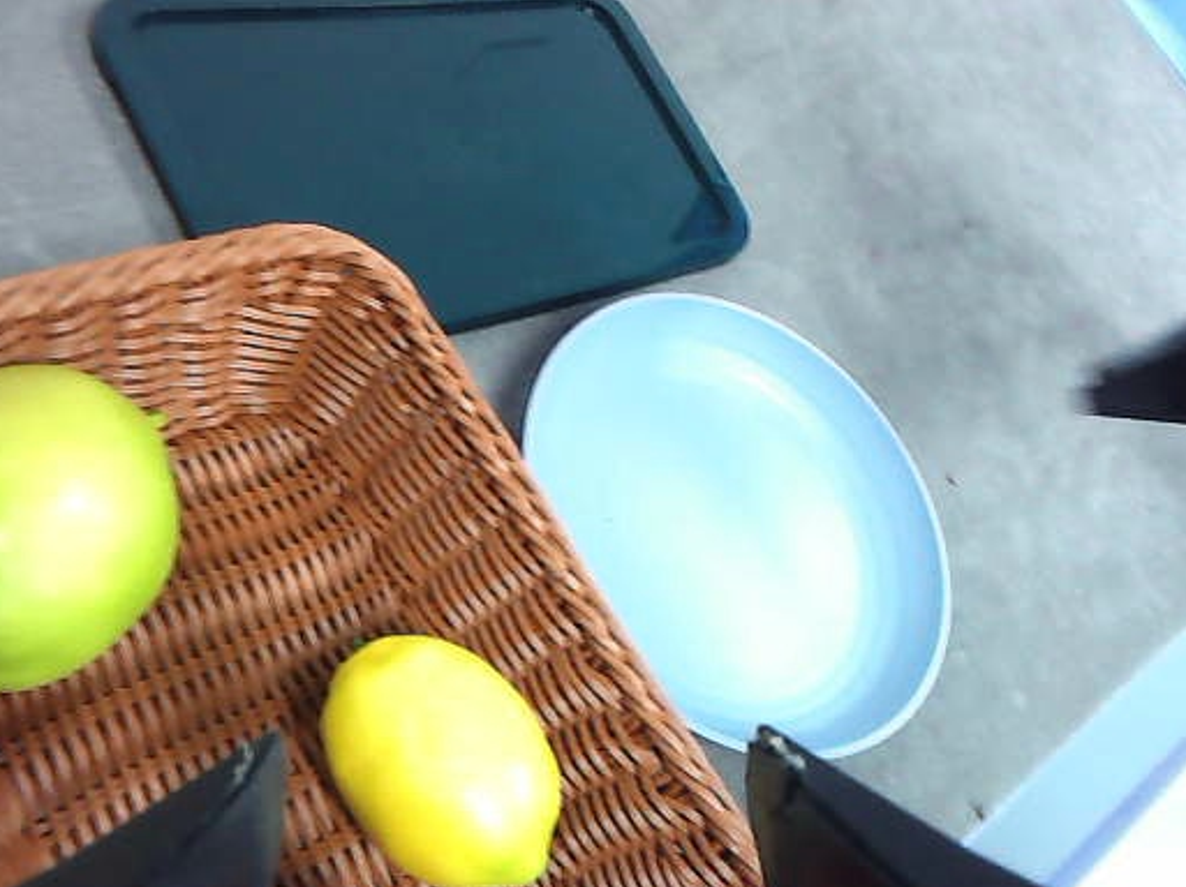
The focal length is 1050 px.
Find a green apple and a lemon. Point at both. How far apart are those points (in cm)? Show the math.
Green apple: pixel (10, 516), depth ≈ 23.9 cm
Lemon: pixel (442, 761), depth ≈ 27.3 cm
Difference in the image plane ≈ 11.4 cm
Depth difference = 27.3 − 23.9 = 3.4 cm
Total distance = √(difference in the image plane² + depth difference²) = √(11.4² + 3.4²) = 11.9 cm
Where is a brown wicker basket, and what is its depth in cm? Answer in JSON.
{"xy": [359, 500], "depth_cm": 35.3}
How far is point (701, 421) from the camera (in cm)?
45.7
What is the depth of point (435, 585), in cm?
34.2
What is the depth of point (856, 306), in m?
0.54
